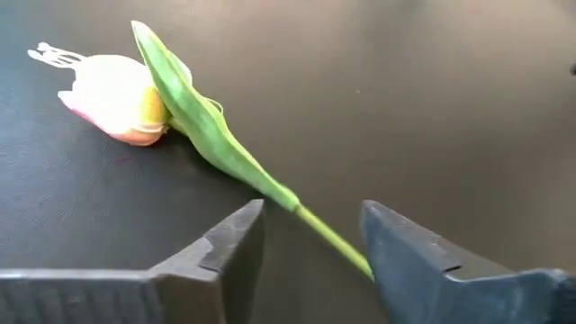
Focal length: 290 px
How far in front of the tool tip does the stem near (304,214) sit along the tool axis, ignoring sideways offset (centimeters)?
3.0 centimeters
